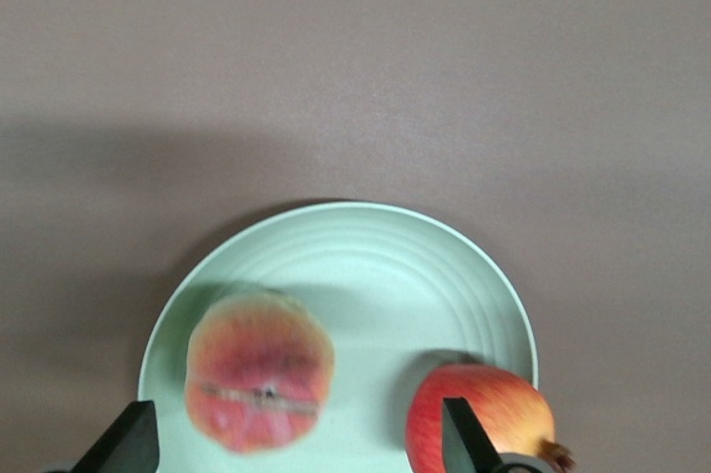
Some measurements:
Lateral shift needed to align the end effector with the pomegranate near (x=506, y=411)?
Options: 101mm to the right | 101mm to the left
101mm to the right
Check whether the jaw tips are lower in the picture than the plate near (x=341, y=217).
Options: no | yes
yes
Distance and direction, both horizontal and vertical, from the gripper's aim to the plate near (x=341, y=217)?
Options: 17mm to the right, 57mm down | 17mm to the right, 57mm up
17mm to the right, 57mm up
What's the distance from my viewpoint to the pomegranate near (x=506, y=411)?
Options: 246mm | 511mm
246mm
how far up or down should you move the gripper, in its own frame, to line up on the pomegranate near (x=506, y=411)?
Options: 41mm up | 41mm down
41mm down
